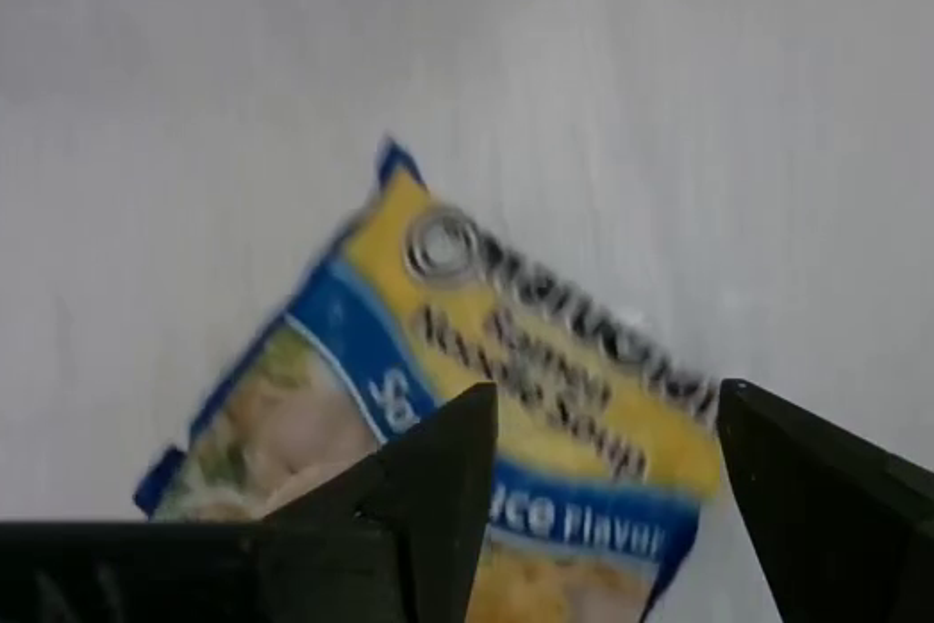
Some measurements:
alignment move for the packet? left 1.7 inches; up 0.1 inches
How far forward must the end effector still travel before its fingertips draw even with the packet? 1.6 inches
